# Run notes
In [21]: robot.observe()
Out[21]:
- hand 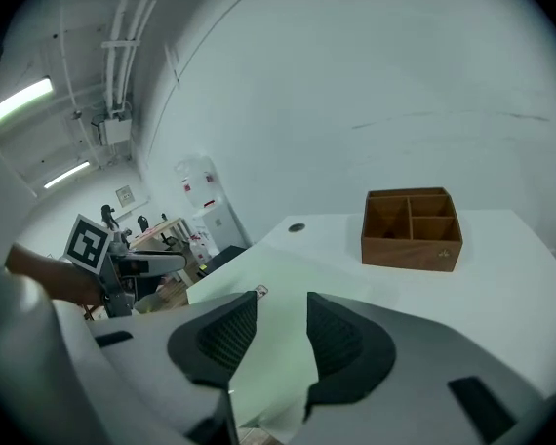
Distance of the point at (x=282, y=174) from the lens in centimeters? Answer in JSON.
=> {"value_cm": 85}
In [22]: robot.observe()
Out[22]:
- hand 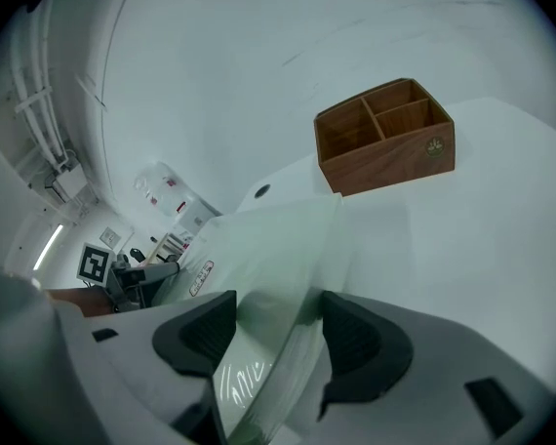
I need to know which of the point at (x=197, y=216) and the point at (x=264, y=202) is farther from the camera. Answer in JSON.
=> {"value": "point at (x=197, y=216)"}
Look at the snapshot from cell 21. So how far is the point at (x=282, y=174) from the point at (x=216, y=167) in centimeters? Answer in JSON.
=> {"value_cm": 66}
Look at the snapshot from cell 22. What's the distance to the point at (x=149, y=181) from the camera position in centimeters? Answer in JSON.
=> {"value_cm": 92}
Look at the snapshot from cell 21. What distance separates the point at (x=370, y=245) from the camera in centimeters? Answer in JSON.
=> {"value_cm": 27}
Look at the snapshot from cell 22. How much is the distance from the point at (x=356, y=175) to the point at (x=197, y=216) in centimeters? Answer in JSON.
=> {"value_cm": 124}
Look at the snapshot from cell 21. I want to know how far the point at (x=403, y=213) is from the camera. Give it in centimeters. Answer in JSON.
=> {"value_cm": 29}
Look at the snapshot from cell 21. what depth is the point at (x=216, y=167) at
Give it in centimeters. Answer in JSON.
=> {"value_cm": 116}
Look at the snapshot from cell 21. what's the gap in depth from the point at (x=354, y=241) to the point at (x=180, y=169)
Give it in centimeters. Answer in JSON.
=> {"value_cm": 69}
